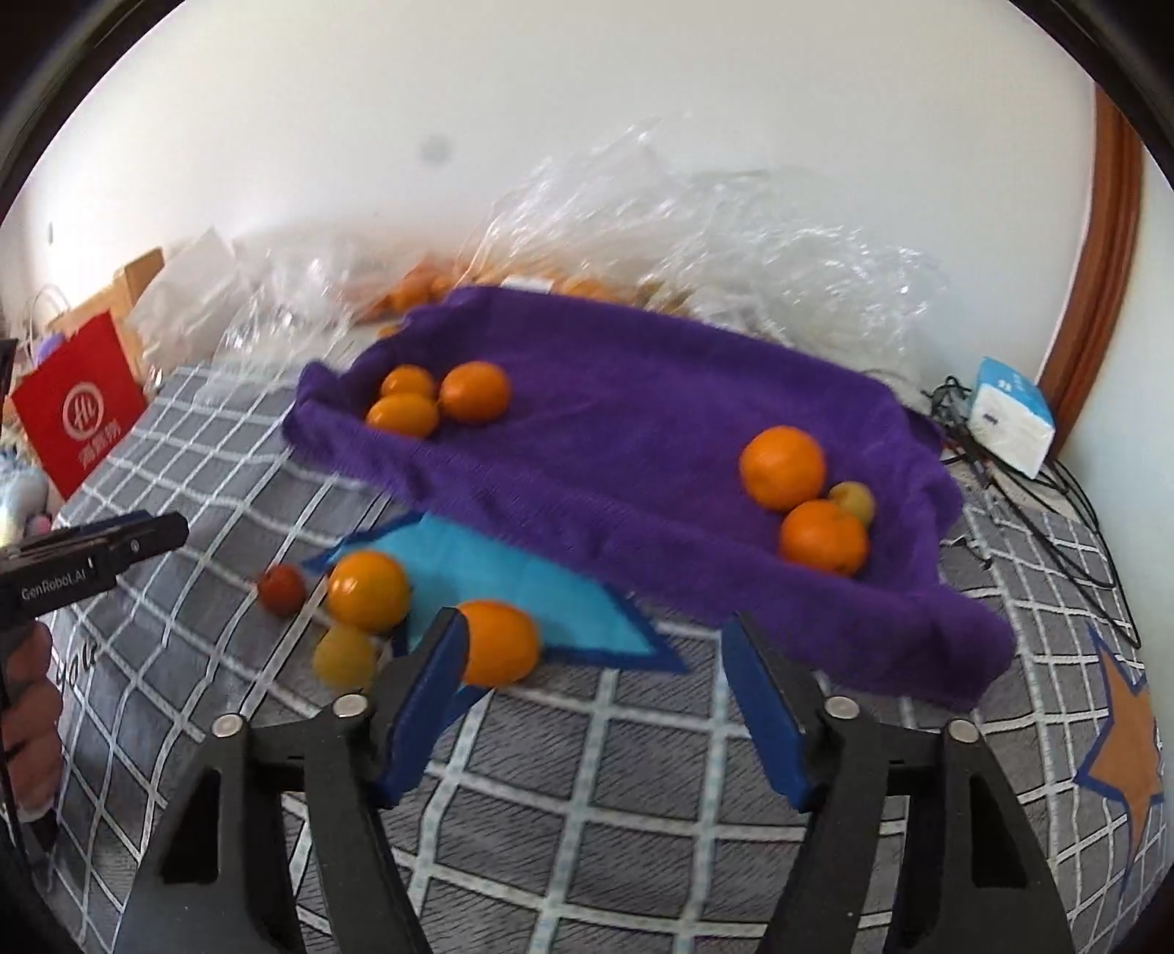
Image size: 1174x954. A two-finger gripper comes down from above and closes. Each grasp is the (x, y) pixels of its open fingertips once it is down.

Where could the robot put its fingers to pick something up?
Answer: [[255, 616], [312, 569]]

